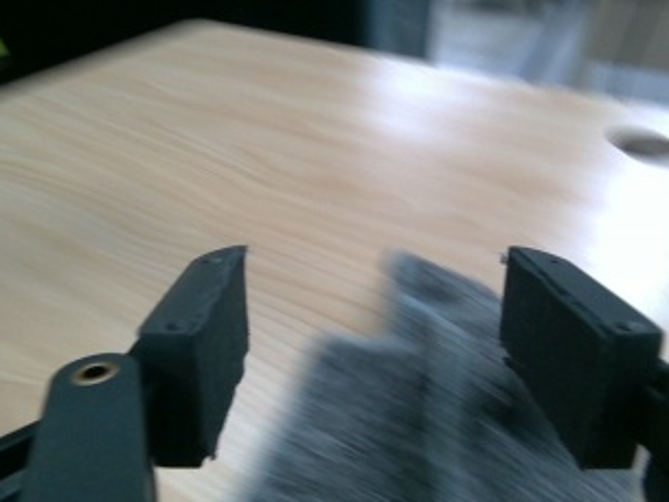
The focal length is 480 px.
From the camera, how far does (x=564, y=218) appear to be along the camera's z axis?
296 mm

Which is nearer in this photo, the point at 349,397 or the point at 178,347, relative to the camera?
the point at 178,347

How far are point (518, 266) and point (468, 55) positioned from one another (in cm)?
237.9

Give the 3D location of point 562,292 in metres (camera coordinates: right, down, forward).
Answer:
(0.039, 0.007, 0.082)

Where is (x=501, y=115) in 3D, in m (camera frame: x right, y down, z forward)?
(0.143, -0.116, 0.407)

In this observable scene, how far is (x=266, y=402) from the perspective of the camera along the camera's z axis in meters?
0.203

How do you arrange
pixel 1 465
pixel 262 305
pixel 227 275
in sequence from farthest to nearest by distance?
pixel 262 305, pixel 227 275, pixel 1 465

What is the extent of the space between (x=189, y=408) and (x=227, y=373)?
1.4 cm

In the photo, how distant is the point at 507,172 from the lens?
13.26 inches

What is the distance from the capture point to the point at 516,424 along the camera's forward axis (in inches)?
7.21

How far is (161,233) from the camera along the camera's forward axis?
0.961 ft

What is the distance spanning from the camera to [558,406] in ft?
0.266

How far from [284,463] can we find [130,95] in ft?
1.330

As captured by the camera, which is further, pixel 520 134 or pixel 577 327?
pixel 520 134

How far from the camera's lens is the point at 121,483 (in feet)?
0.160

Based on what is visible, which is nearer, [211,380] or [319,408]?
[211,380]

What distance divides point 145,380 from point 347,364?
5.46 inches

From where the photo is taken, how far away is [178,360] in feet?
0.230

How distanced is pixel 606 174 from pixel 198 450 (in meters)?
0.345

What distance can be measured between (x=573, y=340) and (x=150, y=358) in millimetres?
66

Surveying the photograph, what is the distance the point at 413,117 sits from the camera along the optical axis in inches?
15.97

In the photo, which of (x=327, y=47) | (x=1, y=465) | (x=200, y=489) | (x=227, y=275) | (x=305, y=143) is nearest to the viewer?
(x=1, y=465)

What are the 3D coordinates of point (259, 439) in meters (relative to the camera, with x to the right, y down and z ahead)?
(-0.030, 0.076, 0.191)
